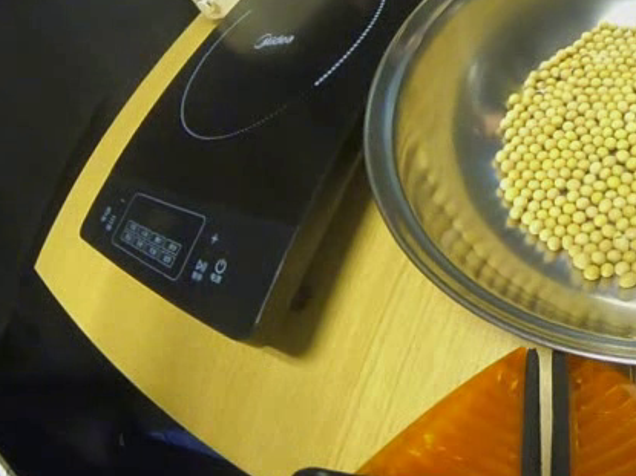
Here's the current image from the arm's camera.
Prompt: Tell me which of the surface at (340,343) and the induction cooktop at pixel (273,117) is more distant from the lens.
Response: the induction cooktop at pixel (273,117)

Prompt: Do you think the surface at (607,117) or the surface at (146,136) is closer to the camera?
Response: the surface at (607,117)

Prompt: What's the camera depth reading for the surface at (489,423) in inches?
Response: 4.1 in

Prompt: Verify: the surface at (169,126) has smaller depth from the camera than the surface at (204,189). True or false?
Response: false

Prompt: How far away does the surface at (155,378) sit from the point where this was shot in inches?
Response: 14.3 in

